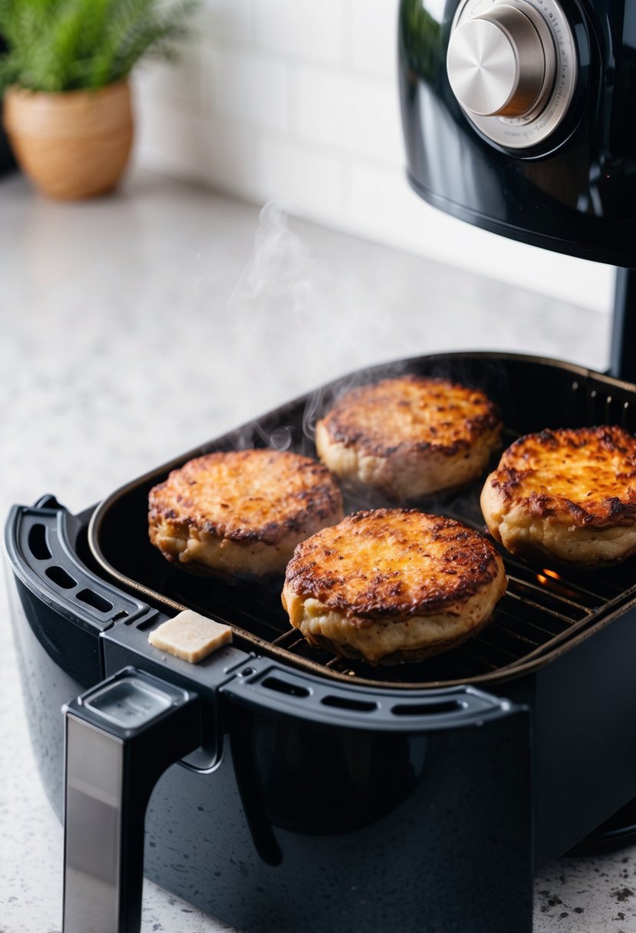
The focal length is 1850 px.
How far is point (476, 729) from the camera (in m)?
0.65
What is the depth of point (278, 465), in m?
0.81
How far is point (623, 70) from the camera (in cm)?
69.0
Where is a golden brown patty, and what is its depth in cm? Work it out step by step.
Position in the image: (393, 585)
Endpoints: (282, 595), (505, 575)
Size in the image = √((505 − 282)² + (595 − 575)²) = 224 px
Real size ≈ 8.6 cm
Depth = focal length × real size ÷ size in the image = 1850 × 8.6 ÷ 224 = 71.0 cm
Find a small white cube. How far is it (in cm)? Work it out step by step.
Position in the image: (190, 636)
Endpoints: (148, 637), (232, 635)
Size in the image = √((232 − 148)² + (637 − 635)²) = 84 px
Real size ≈ 3.0 cm
Depth = focal length × real size ÷ size in the image = 1850 × 3.0 ÷ 84 = 66.1 cm
